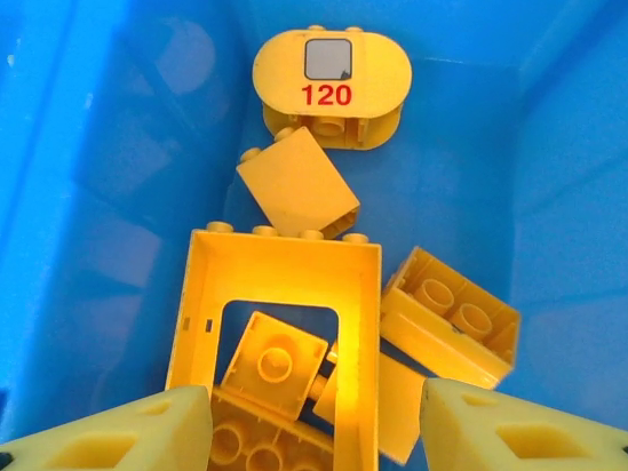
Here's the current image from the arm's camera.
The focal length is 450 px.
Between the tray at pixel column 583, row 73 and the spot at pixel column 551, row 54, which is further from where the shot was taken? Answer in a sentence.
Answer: Looking at the spot at pixel column 551, row 54 and the tray at pixel column 583, row 73, the one further back is the spot at pixel column 551, row 54.
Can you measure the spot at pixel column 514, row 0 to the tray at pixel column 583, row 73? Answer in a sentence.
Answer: A straight line from the spot at pixel column 514, row 0 to the tray at pixel column 583, row 73 would be 4.0 centimeters long.
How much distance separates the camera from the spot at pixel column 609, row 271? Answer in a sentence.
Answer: The camera is separated from the spot at pixel column 609, row 271 by 12.4 centimeters.
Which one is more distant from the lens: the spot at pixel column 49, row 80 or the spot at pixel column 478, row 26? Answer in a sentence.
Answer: Of the spot at pixel column 49, row 80 and the spot at pixel column 478, row 26, the one farther from the camera is the spot at pixel column 478, row 26.
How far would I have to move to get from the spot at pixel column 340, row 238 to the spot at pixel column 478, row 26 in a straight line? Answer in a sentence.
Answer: The spot at pixel column 340, row 238 and the spot at pixel column 478, row 26 are 10.4 centimeters apart.
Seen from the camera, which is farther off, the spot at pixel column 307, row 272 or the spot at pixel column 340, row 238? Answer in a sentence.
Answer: Of the spot at pixel column 307, row 272 and the spot at pixel column 340, row 238, the one sitting further away is the spot at pixel column 340, row 238.
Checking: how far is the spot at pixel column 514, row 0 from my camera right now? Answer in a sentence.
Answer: The distance between the lens and the spot at pixel column 514, row 0 is 16.7 centimeters.
